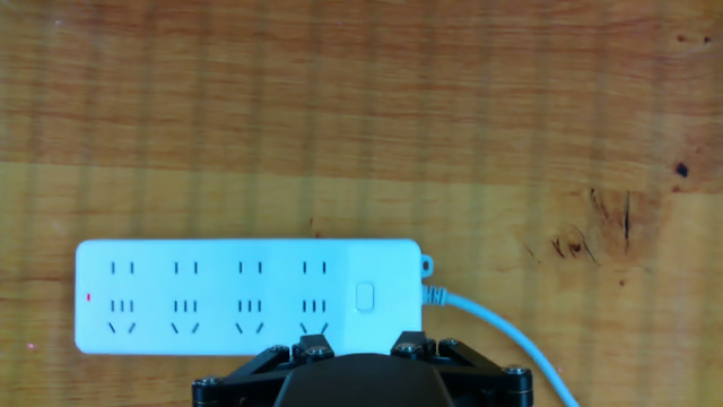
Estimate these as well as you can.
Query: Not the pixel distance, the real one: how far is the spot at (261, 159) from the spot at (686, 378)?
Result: about 33.1 cm
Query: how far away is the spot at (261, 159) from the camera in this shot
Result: about 36.6 cm
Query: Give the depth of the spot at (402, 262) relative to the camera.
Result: about 33.2 cm
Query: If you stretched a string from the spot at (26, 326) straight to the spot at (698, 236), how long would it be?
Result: about 47.8 cm
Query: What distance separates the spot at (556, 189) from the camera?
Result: about 35.6 cm
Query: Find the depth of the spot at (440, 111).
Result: about 36.1 cm
